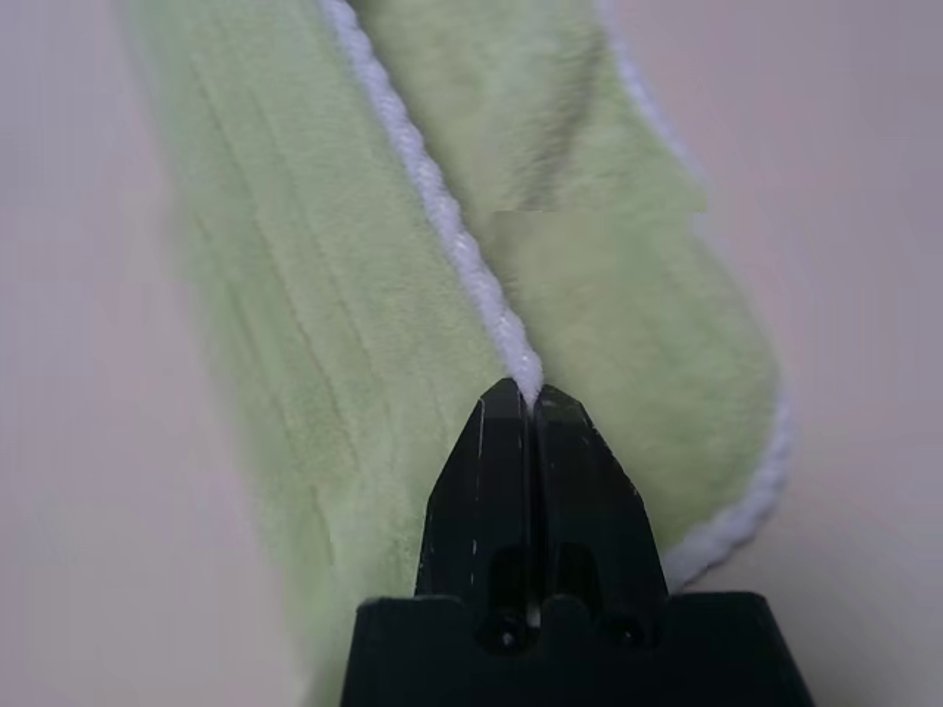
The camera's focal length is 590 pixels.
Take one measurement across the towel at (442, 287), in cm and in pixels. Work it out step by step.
Actual size ~ 14.9 cm
Edge pixels: (209, 358), (700, 210)
Size in the image = sqrt((700 - 209)**2 + (358 - 210)**2) = 513 px
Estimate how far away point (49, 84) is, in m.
0.198
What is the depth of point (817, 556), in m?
0.147
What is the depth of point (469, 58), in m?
0.184
